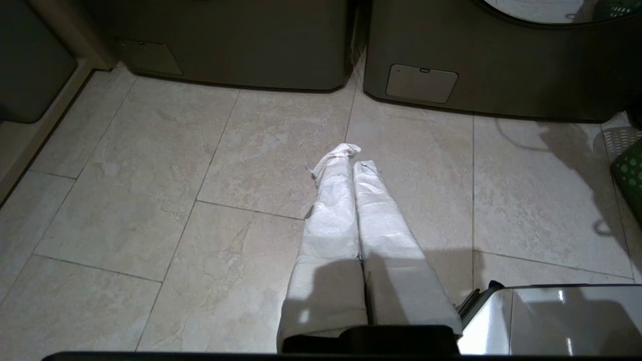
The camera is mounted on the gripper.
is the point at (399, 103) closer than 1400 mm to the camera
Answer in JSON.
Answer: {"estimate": true}
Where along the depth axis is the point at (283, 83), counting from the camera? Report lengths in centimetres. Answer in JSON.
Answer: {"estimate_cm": 96.7}
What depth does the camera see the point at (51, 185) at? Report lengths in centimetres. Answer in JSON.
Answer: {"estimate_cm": 89.3}
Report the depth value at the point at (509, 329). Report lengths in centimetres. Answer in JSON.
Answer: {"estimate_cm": 44.4}
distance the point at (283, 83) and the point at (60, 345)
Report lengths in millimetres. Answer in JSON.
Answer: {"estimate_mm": 841}
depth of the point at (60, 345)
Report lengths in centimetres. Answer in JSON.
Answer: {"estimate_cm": 70.8}
